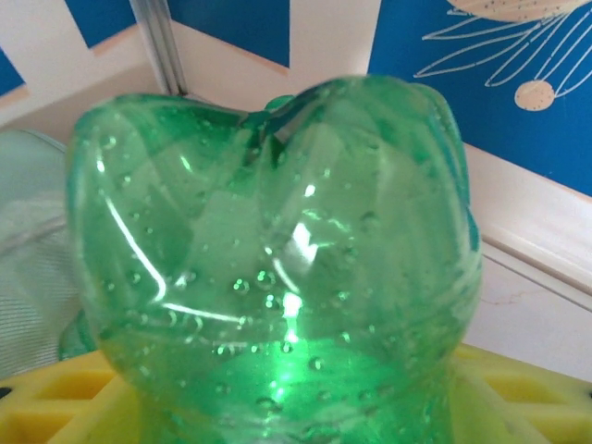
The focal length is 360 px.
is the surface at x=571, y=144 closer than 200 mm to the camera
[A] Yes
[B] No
[B]
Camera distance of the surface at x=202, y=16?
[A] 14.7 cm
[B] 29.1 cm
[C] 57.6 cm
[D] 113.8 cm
[C]
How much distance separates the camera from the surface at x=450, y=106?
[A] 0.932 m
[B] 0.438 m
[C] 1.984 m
[B]
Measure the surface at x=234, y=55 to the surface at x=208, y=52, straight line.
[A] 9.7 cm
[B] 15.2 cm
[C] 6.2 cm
[C]
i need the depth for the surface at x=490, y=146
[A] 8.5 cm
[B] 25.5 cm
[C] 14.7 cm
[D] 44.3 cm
[D]
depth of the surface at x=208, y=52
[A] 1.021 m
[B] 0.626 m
[B]
